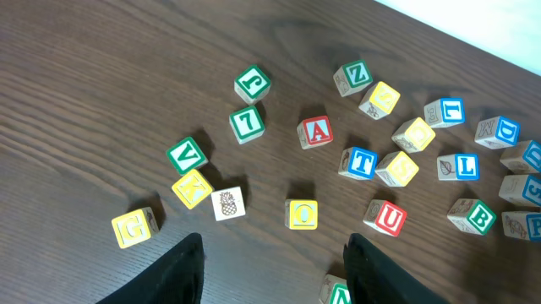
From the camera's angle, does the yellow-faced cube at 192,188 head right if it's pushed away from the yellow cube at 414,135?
no

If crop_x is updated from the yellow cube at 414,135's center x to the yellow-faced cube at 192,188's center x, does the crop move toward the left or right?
left

